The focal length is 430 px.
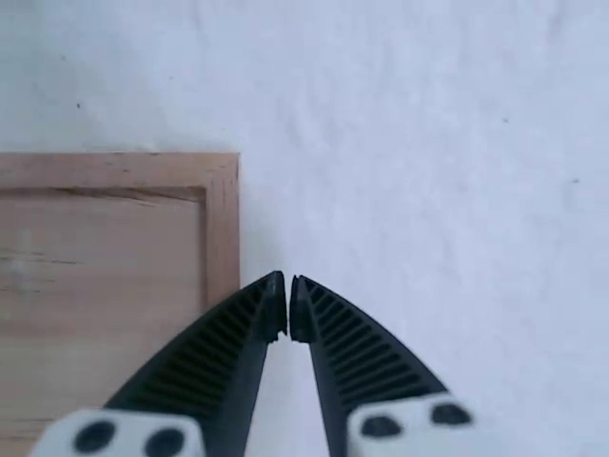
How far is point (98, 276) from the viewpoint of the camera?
123 mm

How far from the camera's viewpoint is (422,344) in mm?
148

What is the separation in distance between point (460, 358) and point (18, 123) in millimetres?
153

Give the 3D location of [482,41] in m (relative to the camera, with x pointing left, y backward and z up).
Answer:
(-0.051, -0.132, 0.058)

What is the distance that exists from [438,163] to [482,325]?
59 mm

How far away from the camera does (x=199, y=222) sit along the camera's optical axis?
0.121m

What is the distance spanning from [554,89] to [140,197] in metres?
0.130

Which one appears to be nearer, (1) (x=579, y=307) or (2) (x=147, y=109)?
(2) (x=147, y=109)

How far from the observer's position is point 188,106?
0.117 metres

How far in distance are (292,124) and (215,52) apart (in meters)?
0.028

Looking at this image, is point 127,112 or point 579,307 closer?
point 127,112

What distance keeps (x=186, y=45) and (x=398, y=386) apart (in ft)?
0.324

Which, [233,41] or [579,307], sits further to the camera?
[579,307]

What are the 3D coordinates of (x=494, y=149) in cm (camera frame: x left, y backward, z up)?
(-5.8, -13.9, 2.5)

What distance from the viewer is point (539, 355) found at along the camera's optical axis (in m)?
0.153

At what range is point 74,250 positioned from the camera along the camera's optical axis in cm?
12.1

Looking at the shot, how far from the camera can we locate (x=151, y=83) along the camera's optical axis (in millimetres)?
115

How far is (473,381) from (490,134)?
0.280ft

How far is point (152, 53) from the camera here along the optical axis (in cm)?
11.3

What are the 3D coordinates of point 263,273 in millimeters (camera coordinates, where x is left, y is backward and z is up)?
(16, -135, -14)

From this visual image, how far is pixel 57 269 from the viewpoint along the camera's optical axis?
122 millimetres
